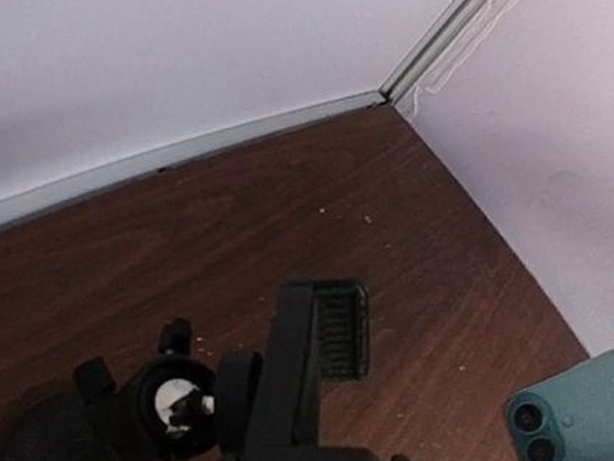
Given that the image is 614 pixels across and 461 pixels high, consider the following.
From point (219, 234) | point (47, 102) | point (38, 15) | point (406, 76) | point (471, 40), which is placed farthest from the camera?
point (406, 76)

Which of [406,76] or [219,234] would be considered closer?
[219,234]

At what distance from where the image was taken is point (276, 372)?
101 millimetres

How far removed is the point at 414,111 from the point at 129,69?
1.720 ft

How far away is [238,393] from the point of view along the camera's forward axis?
0.105 m

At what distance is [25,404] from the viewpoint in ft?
0.859

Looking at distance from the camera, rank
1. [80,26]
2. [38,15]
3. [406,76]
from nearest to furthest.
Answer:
[38,15]
[80,26]
[406,76]

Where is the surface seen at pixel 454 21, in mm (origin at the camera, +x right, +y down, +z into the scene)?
(210, -298, 635)

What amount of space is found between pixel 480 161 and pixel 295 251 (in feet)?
1.311

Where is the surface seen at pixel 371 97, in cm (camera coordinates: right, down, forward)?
(9.4, -19.5, 69.7)

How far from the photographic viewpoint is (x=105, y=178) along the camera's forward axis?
0.391 m

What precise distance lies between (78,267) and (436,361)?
1.111 ft

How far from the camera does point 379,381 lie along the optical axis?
0.414 m

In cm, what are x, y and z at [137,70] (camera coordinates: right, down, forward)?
(-12.6, -11.9, 33.8)

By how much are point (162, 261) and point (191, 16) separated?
0.188m

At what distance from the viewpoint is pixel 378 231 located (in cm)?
52.4

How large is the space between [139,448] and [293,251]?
1.078ft

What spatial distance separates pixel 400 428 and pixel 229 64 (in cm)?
35.2

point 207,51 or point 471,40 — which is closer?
point 207,51

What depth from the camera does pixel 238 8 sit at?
355 millimetres

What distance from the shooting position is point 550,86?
0.604 metres

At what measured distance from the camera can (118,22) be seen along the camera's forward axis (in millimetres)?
285

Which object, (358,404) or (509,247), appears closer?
(358,404)
